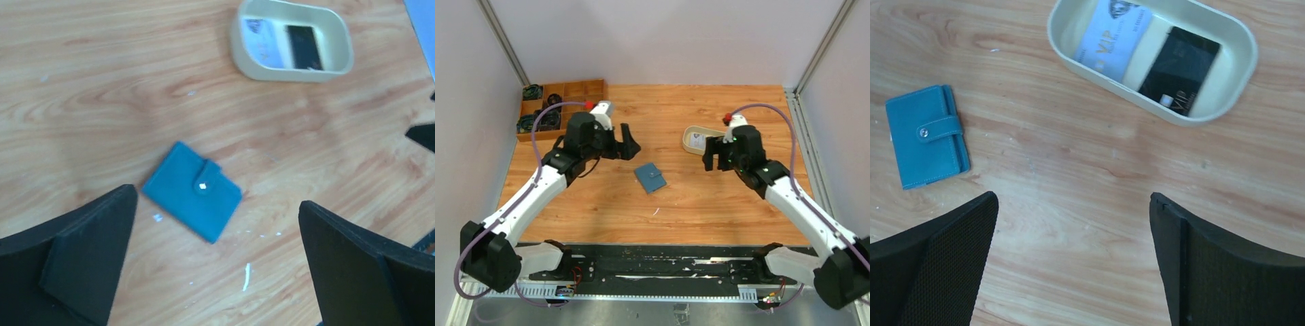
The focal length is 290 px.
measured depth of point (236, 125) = 394 mm
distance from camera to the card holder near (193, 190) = 336 mm
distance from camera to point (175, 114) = 362 mm
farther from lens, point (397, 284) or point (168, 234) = point (168, 234)
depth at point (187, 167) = 339 mm
